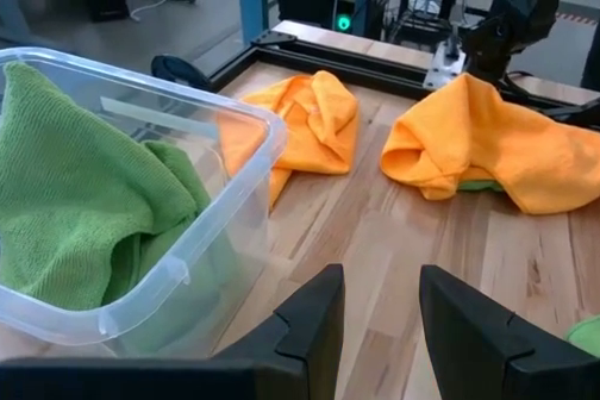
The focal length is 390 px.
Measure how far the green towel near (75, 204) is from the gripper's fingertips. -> Roughly 260 mm
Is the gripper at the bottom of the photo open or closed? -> Open
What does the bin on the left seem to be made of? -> It seems to be made of clear plastic.
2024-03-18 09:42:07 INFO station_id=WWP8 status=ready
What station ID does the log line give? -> WWP8
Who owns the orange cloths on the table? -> The photo can't show who owns the orange cloths, so I can't tell.
